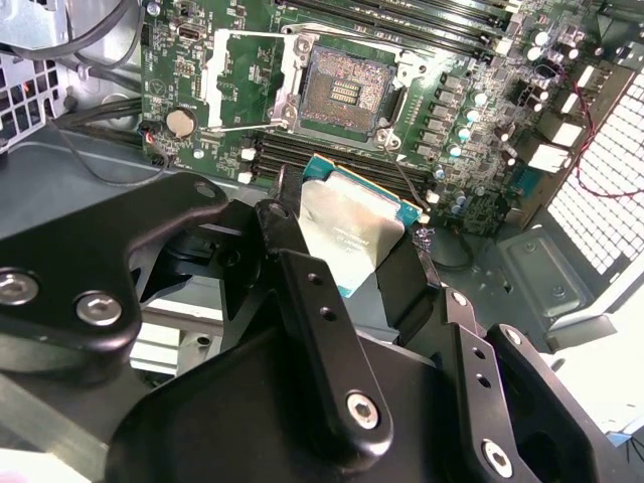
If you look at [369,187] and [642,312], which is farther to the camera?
[642,312]

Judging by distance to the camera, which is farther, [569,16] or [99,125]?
[99,125]

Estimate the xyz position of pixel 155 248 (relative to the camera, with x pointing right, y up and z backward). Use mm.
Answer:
(-36, -2, -87)

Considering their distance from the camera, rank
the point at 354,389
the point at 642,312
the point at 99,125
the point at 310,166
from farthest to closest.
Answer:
the point at 99,125 → the point at 642,312 → the point at 310,166 → the point at 354,389

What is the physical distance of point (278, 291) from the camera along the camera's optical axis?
8.8cm

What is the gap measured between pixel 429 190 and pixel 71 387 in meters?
0.29

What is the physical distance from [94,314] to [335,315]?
43mm

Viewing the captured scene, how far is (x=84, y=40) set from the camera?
0.21 metres

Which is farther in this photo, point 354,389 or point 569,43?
point 569,43

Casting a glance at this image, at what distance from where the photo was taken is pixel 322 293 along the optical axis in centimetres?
8.6

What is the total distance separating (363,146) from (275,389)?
259mm

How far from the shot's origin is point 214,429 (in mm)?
57

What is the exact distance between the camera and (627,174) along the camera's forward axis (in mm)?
231

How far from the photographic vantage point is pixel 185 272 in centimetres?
10.6

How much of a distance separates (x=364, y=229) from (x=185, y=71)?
20.7cm

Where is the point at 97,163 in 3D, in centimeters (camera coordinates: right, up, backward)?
(-17.0, 5.8, -30.1)

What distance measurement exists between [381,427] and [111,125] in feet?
1.10

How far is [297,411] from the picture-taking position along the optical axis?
0.218 ft

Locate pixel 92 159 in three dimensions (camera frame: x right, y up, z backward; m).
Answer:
(-0.175, 0.061, -0.303)

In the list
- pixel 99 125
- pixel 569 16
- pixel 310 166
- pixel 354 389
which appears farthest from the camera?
pixel 99 125

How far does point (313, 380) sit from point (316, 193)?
0.270 ft

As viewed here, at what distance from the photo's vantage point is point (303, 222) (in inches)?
5.71

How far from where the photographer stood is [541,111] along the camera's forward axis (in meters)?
0.28
